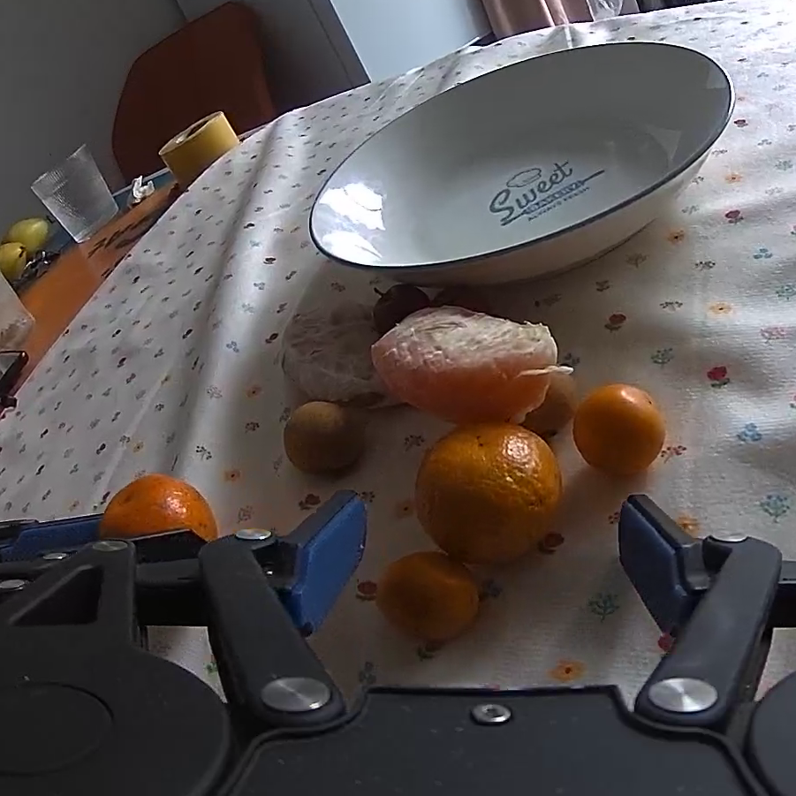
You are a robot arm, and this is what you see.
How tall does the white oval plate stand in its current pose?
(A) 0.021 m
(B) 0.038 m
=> B
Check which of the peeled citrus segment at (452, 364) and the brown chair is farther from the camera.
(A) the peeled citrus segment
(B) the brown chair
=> B
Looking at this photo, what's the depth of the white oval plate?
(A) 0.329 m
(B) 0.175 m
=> A
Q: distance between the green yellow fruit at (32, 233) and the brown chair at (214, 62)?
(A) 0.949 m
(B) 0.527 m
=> B
